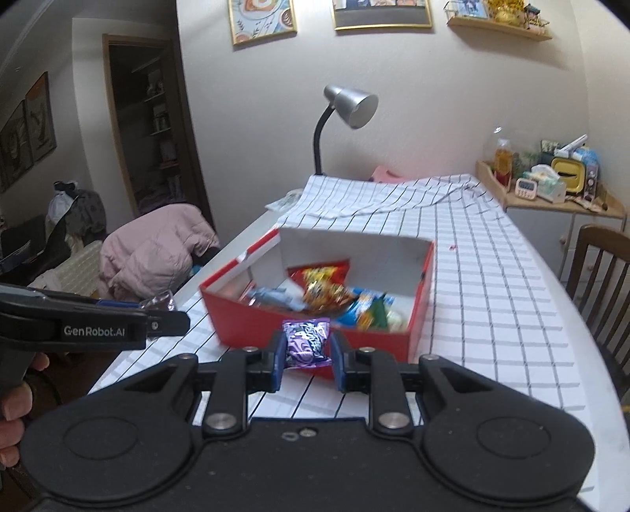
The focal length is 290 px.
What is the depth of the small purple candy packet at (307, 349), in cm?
15.4
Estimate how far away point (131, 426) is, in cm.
4.8
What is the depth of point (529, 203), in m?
0.741
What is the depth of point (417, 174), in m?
1.105
